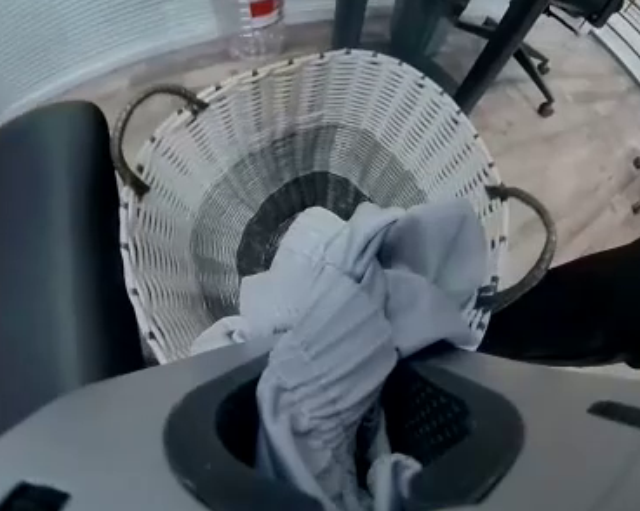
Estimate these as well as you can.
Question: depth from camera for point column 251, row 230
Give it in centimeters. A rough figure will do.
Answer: About 50 centimeters

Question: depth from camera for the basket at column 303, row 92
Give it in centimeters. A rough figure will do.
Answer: About 32 centimeters

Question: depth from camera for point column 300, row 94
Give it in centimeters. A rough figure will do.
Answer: About 32 centimeters

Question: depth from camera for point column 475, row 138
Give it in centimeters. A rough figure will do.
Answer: About 25 centimeters

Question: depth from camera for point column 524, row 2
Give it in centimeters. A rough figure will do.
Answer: About 30 centimeters

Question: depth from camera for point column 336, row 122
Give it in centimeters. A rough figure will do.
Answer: About 41 centimeters

